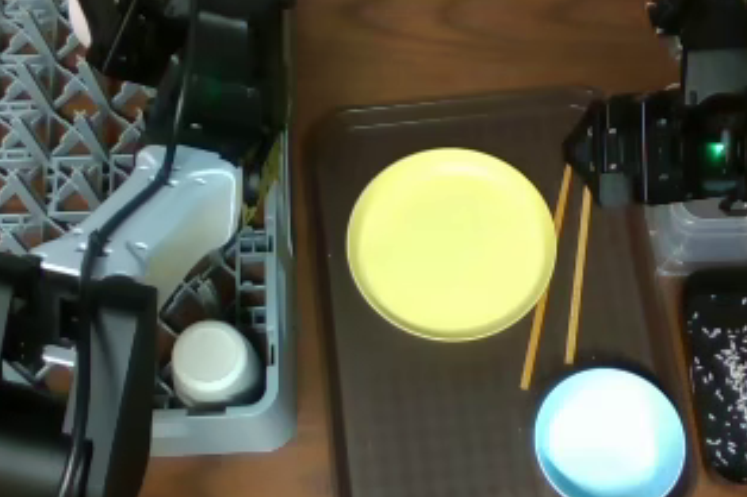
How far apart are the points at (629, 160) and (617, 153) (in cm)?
1.0
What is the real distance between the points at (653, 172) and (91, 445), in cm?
35.6
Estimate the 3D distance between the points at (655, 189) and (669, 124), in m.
0.04
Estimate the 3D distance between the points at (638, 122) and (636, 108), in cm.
0.9
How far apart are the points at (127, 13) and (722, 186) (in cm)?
41.8
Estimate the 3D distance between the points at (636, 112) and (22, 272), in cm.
35.9
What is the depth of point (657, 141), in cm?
64.0
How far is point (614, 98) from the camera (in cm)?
64.9
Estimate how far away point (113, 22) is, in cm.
83.8
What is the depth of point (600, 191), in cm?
66.2
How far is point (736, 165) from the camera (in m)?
0.61
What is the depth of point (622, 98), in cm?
65.1
